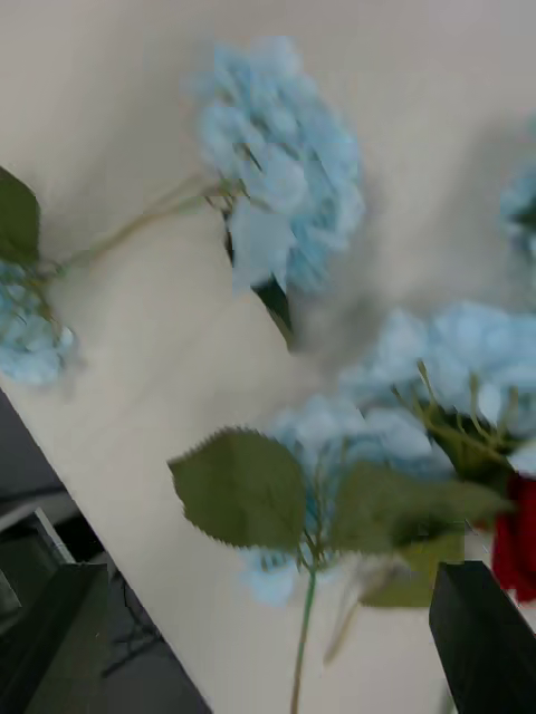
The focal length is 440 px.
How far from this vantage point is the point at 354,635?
0.352m

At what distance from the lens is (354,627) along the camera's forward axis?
35.1cm

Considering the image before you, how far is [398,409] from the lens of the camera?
285 millimetres

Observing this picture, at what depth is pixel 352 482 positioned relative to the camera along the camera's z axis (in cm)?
27.1

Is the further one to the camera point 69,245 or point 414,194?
point 69,245

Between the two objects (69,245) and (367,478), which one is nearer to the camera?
(367,478)

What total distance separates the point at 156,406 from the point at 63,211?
213 mm

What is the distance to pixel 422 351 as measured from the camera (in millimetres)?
255

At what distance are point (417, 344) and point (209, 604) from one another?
31.4 centimetres

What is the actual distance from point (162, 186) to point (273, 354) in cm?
17.5

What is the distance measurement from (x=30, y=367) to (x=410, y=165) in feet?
1.242

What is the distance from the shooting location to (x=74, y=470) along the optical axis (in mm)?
455

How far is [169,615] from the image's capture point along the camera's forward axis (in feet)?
1.396

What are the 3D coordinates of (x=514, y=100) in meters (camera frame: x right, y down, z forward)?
(0.158, -0.162, 0.272)

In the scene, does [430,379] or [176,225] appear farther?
[176,225]

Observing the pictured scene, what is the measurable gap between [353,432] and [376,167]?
186mm

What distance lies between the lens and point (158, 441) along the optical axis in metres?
0.408

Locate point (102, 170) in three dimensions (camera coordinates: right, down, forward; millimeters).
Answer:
(-148, -174, 402)

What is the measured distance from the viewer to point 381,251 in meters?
0.313

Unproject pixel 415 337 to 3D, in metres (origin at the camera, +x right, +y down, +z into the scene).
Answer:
(0.089, -0.012, 0.254)

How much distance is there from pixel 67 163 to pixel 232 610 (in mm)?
447
